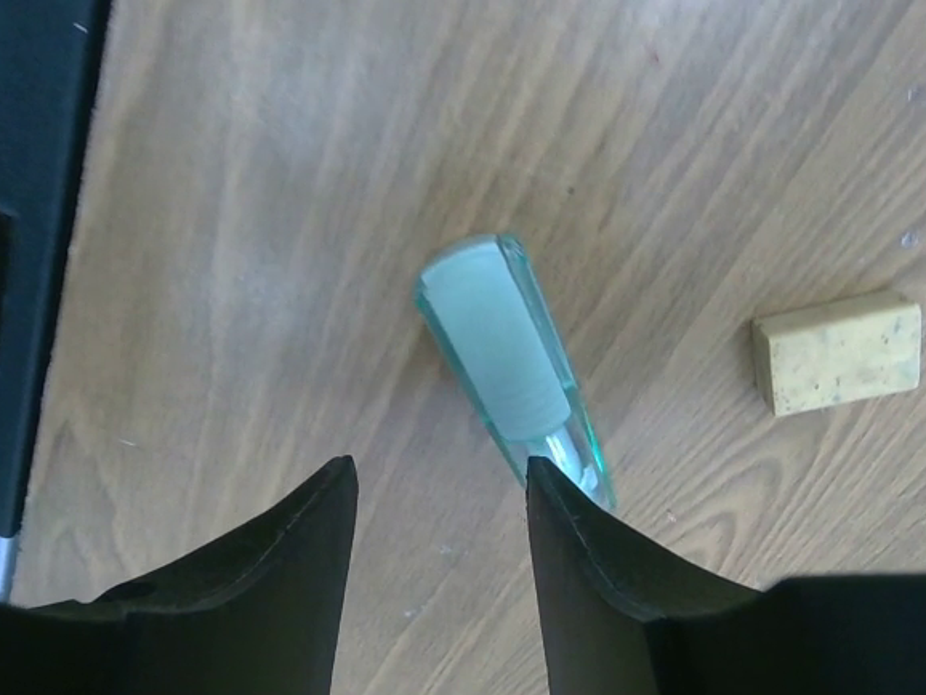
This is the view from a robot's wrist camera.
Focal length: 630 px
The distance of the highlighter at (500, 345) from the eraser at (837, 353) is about 0.076 metres.
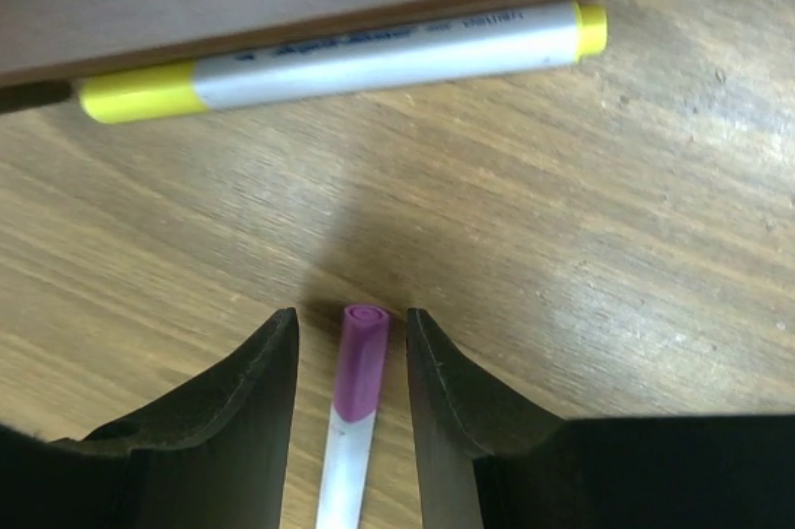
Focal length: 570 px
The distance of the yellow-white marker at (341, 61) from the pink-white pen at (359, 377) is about 0.082 metres.
